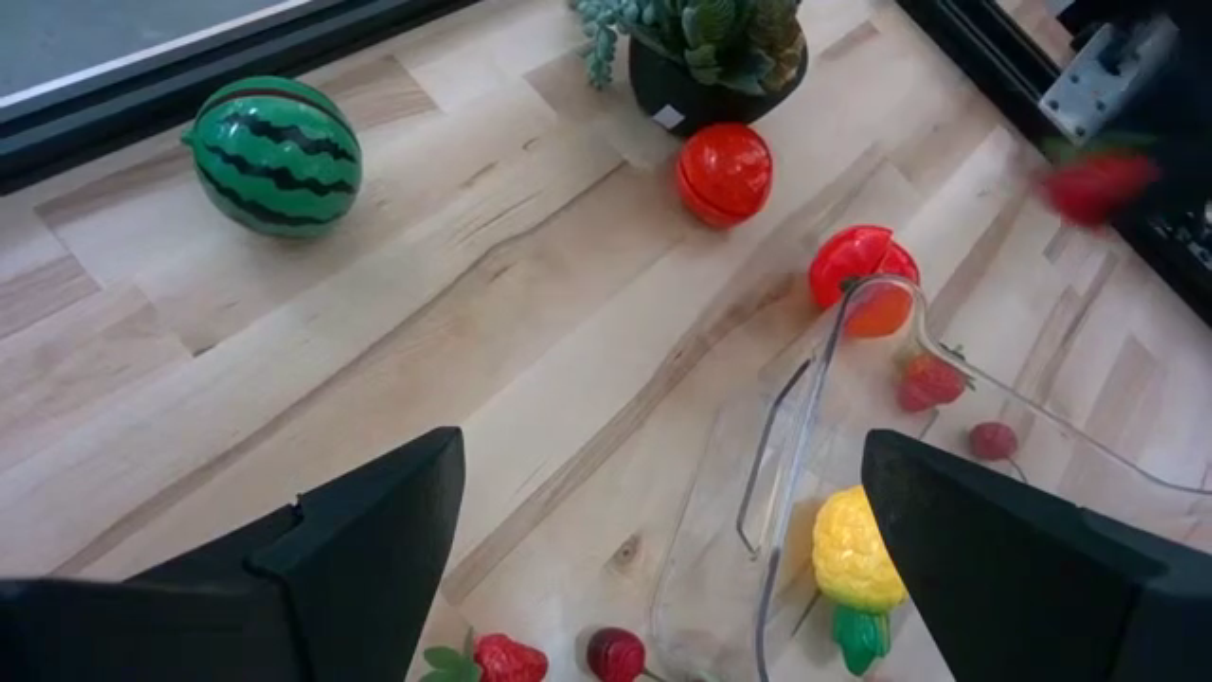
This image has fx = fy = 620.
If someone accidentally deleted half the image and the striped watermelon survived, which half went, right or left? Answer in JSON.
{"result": "right"}
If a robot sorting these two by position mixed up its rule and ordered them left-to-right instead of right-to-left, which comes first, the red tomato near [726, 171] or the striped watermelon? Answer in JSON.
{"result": "the striped watermelon"}
